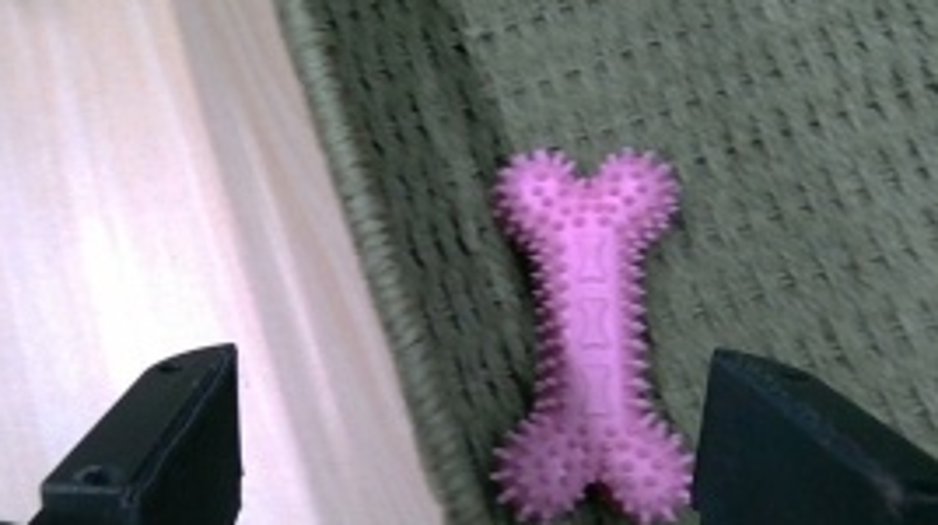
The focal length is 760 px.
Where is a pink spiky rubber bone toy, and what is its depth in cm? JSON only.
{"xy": [593, 435], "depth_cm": 22.3}
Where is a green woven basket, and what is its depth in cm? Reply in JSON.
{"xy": [873, 71], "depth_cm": 27.0}
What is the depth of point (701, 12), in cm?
28.0
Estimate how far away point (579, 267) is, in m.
0.234
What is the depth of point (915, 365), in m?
0.248
